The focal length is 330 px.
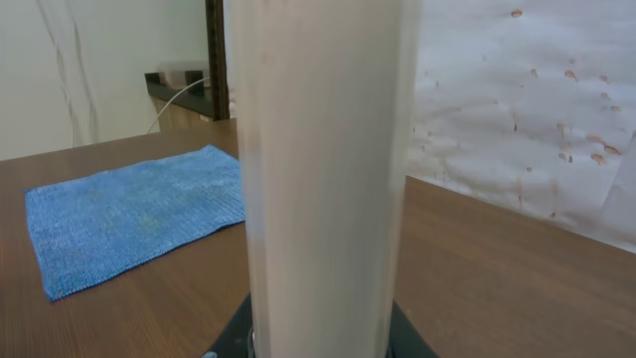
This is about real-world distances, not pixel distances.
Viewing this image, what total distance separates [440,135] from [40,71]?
4.958 ft

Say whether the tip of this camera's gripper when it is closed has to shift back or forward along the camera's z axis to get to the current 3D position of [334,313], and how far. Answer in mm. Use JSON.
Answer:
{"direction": "back", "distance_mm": 40}

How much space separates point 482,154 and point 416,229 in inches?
6.16

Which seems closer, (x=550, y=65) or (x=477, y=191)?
(x=550, y=65)

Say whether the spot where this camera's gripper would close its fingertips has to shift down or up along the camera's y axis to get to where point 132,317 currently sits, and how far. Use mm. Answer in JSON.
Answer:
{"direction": "down", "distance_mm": 83}

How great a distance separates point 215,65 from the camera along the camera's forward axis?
0.988 metres

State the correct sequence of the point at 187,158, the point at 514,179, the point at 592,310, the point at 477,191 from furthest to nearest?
1. the point at 187,158
2. the point at 477,191
3. the point at 514,179
4. the point at 592,310

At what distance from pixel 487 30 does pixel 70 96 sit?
5.091ft

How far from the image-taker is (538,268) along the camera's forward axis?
0.337 meters

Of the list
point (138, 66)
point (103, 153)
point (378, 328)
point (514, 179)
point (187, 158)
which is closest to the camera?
point (378, 328)

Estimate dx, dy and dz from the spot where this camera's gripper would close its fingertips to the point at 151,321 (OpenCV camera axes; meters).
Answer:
(-0.140, 0.085, 0.178)

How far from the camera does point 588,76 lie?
1.171 ft

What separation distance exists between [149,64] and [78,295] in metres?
1.488

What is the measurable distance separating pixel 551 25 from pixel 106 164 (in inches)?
28.13

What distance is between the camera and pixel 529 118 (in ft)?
1.332

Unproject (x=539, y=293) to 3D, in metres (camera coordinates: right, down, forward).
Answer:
(0.209, 0.106, 0.303)

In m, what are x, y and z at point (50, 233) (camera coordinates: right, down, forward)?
(-0.324, 0.064, 0.393)

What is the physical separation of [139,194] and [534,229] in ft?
1.783

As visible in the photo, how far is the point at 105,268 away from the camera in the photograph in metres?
0.334

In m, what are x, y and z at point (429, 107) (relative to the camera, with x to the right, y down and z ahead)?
(0.174, -0.112, 0.498)

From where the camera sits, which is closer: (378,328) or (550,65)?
(378,328)

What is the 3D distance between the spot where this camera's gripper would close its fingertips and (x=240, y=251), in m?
0.283

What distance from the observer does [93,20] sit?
132.4cm

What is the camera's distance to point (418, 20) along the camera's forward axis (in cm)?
48.0

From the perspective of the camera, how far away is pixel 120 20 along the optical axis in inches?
54.68

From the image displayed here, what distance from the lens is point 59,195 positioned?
0.484 metres

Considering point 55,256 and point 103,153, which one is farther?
point 103,153
